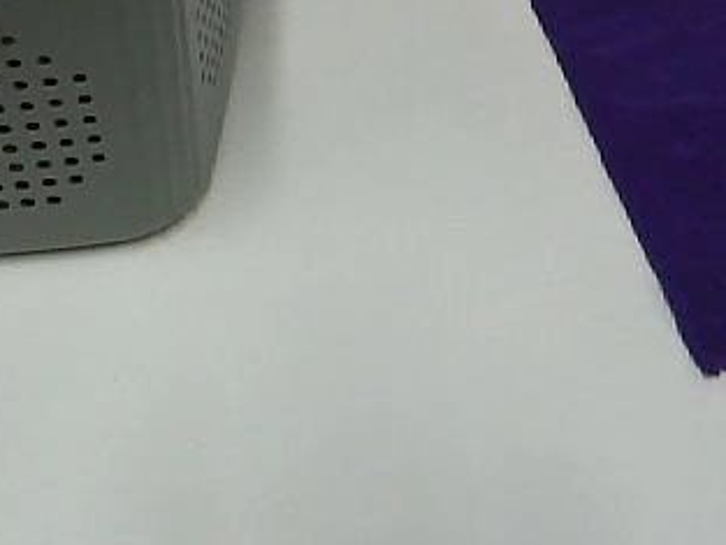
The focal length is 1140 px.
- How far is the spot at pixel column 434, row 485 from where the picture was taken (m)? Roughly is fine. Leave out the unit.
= 0.40
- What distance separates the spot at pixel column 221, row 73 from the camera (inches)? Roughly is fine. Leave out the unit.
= 20
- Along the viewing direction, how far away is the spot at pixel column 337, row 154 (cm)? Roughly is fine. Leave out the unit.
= 50
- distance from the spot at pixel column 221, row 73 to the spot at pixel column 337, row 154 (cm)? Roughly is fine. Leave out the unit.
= 6
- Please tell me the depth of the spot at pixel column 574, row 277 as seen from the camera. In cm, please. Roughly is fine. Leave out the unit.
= 46
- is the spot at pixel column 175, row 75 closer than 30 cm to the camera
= No.
